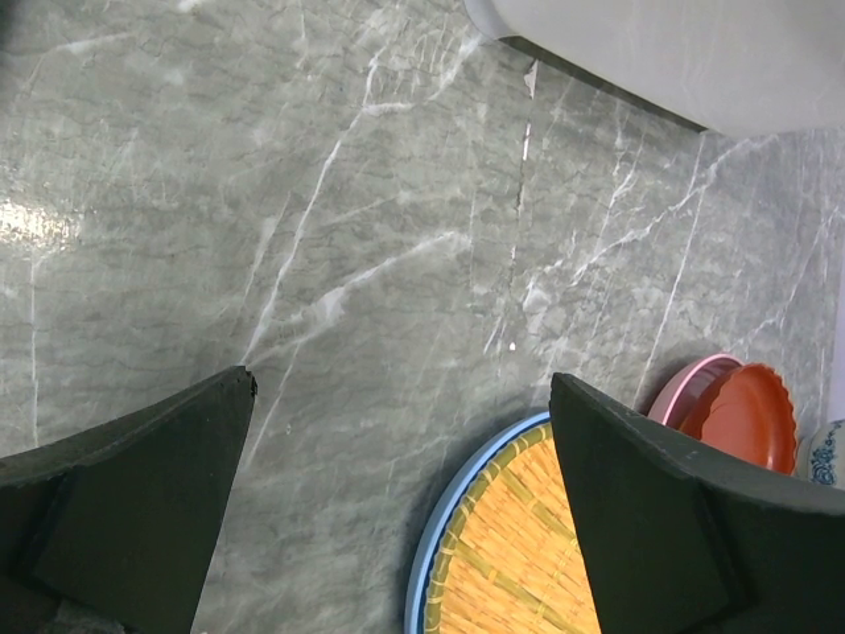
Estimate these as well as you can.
Prompt: Which is closer to the manipulator's fingertips, the pink plate seen at column 674, row 406 or the woven disc seen at column 508, row 573?
1: the pink plate 2: the woven disc
Response: 2

